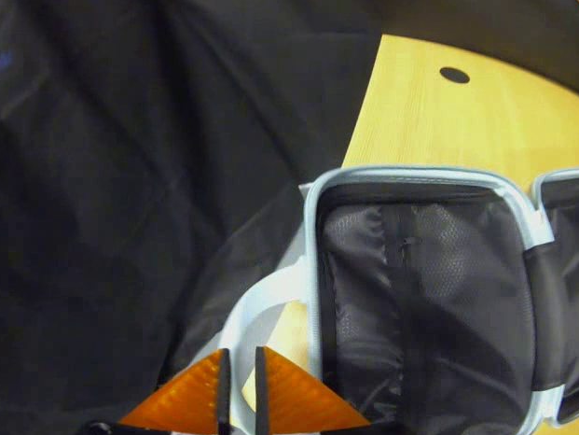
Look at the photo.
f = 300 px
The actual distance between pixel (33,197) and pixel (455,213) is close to 0.53 meters.
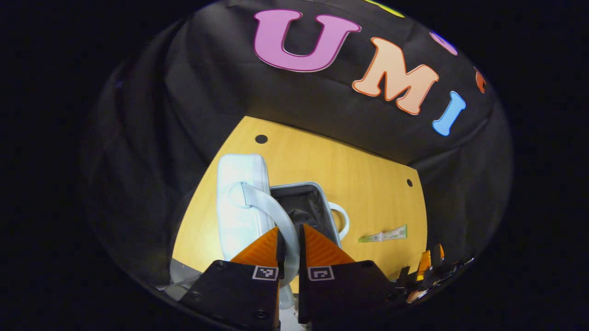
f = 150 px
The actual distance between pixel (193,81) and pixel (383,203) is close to 1.11 meters.
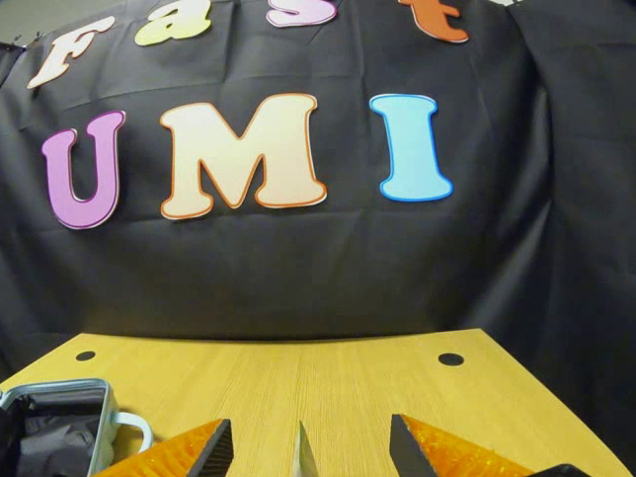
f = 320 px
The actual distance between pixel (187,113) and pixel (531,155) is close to 0.91 meters.
